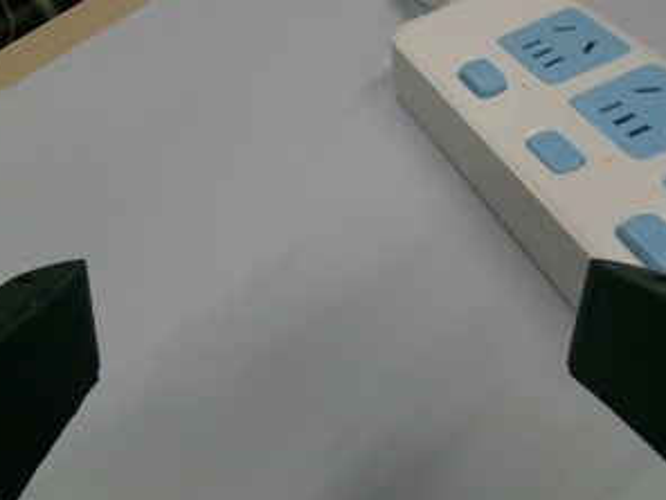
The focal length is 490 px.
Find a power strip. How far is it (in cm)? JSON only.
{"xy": [617, 163], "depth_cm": 15.0}
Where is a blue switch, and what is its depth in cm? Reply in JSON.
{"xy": [649, 237], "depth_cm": 13.4}
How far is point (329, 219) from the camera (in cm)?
19.9
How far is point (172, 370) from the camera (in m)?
0.178
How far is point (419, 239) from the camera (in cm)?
18.5
